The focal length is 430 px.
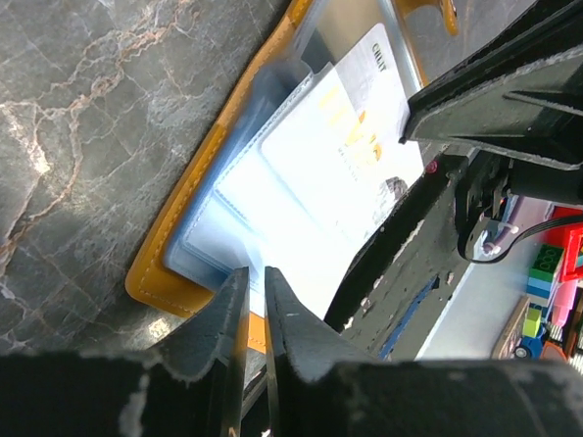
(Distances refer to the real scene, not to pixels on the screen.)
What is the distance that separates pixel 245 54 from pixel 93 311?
9.1 cm

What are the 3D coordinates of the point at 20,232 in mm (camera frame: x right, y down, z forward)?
(-63, 3, 94)

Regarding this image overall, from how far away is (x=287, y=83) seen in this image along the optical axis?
0.149 meters

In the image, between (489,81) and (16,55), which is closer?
(16,55)

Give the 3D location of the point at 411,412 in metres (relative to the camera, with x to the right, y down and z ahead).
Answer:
(0.009, 0.014, 0.031)

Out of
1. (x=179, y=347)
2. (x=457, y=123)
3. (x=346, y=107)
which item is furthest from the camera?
(x=457, y=123)

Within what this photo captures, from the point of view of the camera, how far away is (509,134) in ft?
0.594

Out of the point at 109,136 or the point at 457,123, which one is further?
the point at 457,123

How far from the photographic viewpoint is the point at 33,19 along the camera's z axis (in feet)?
0.284

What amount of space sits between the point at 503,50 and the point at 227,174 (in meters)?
0.110

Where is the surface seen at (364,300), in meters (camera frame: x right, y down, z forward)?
(0.042, 0.047, 0.248)

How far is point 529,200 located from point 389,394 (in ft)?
1.713

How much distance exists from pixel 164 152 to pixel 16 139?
1.54 inches

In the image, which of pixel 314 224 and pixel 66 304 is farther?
pixel 314 224

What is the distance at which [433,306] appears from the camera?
0.340m

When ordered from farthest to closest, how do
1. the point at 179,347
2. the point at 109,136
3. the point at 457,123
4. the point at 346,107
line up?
the point at 457,123 > the point at 346,107 > the point at 109,136 > the point at 179,347

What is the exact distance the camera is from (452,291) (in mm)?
371

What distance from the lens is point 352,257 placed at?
0.192m

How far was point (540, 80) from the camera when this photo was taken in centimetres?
16.0

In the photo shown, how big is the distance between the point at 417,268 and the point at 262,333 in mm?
164

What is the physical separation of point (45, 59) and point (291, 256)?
4.04 inches

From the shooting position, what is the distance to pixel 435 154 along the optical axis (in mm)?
279

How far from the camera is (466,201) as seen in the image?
0.325 metres
